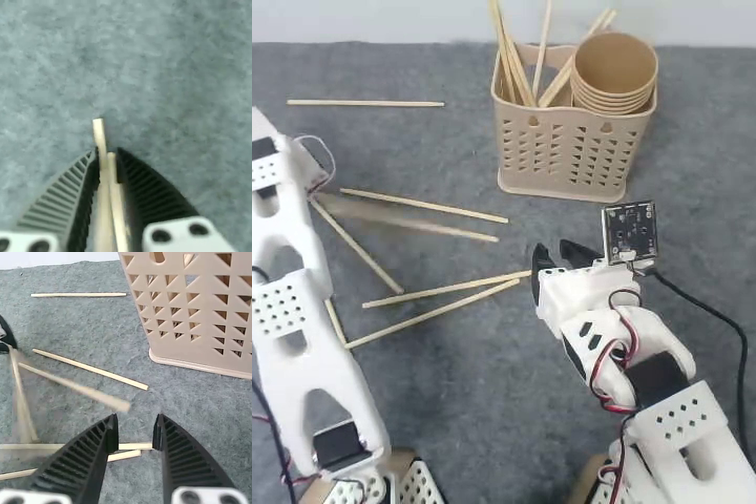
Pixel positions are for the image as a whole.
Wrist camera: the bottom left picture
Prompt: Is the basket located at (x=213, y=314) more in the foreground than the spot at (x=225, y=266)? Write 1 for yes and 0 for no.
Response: 0

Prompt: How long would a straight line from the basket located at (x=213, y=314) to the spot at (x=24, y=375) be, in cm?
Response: About 26.2 cm

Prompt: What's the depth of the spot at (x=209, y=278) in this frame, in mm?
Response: About 162 mm

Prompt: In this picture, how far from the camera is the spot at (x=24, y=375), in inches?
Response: About 13.2 in

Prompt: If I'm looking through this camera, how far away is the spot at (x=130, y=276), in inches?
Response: About 7.5 in

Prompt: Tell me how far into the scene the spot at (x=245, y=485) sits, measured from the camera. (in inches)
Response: About 7.4 in

